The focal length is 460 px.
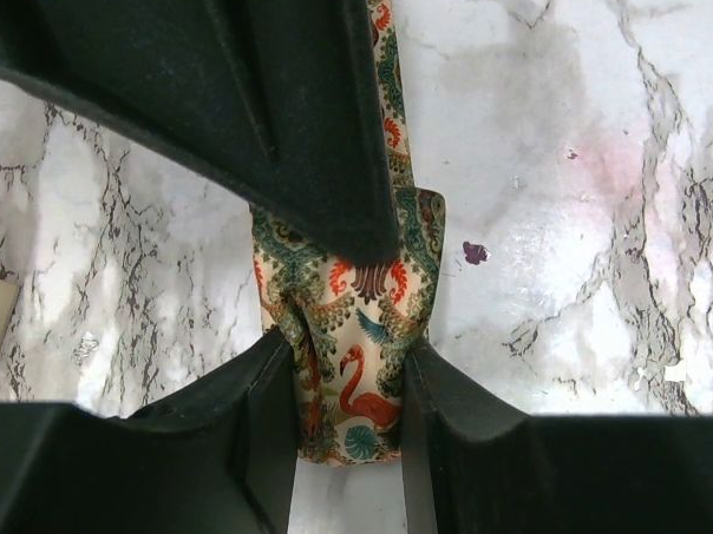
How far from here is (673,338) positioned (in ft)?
0.491

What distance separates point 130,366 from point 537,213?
15.2 cm

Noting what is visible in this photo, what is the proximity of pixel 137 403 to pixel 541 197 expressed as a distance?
0.518 ft

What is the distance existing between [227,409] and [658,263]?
0.149m

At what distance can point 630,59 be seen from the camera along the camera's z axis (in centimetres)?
16.6

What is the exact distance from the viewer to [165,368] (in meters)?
0.161

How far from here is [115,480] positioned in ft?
0.161

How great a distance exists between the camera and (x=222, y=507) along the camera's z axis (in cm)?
7.3

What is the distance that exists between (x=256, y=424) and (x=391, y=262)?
0.153 ft

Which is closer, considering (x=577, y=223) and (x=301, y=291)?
(x=301, y=291)

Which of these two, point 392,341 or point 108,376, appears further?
point 108,376

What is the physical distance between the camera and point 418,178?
0.541 feet

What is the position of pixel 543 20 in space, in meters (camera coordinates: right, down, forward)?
(0.070, -0.092, 0.170)

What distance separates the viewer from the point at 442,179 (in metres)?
0.164

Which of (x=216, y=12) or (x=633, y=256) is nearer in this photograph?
(x=216, y=12)

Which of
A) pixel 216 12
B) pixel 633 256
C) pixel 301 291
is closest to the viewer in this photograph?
pixel 216 12

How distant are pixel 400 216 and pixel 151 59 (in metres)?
0.062

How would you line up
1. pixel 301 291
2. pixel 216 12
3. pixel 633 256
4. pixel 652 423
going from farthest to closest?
1. pixel 633 256
2. pixel 301 291
3. pixel 216 12
4. pixel 652 423

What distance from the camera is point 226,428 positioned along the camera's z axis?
0.245 ft

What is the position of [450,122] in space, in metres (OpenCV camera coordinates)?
(0.034, -0.053, 0.167)

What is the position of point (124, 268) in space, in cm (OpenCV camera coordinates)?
(-8.4, 0.0, 16.8)

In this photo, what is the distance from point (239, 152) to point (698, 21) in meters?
0.178

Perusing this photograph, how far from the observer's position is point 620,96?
0.164 meters
